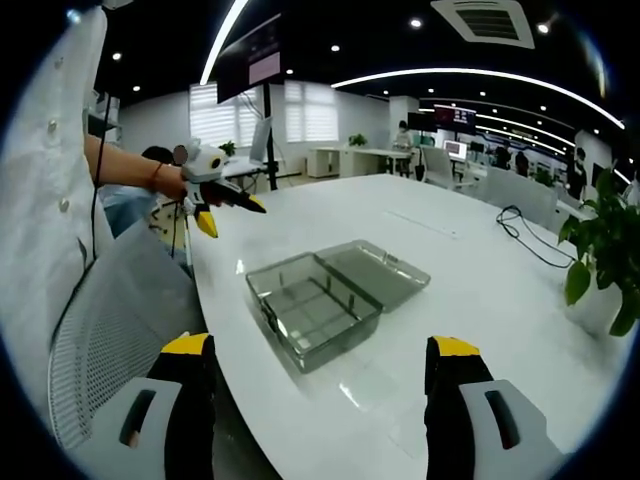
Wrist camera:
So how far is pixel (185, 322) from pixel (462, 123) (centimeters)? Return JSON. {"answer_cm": 302.1}
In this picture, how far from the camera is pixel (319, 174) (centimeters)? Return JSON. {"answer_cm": 478.4}
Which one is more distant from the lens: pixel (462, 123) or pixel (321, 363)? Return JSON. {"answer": "pixel (462, 123)"}
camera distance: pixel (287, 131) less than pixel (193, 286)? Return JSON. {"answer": false}
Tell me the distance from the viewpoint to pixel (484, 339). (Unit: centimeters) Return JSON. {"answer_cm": 20.7}
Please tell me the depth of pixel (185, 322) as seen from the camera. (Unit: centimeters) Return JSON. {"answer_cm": 25.9}
